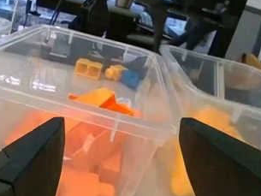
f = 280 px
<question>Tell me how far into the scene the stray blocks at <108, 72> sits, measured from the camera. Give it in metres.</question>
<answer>Approximately 0.432 metres.</answer>
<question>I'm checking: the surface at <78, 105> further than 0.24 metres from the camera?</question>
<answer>Nope.</answer>
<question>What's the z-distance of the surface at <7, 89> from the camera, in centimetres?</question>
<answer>Approximately 18.5 centimetres.</answer>
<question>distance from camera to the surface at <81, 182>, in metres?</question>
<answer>Approximately 0.233 metres.</answer>
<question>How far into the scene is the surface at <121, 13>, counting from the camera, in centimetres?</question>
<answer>Approximately 104.1 centimetres.</answer>
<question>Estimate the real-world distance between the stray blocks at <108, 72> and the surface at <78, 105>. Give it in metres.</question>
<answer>Approximately 0.243 metres.</answer>
